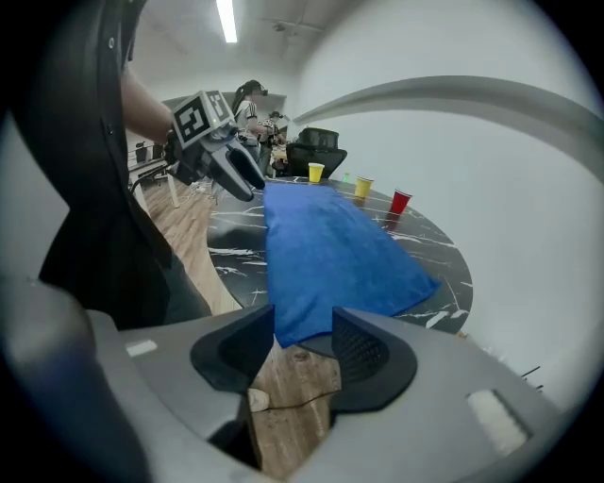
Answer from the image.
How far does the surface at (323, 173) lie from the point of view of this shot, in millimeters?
1269 mm or so.

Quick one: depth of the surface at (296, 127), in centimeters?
The depth is 311.9 cm.

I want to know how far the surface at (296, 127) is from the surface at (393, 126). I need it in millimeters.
I'd say 3142 mm.

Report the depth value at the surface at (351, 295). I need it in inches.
The camera is 7.3 in from the surface at (351, 295).

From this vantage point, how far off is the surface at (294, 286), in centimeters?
Estimated at 18.8 cm.

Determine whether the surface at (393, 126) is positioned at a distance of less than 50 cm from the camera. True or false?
false

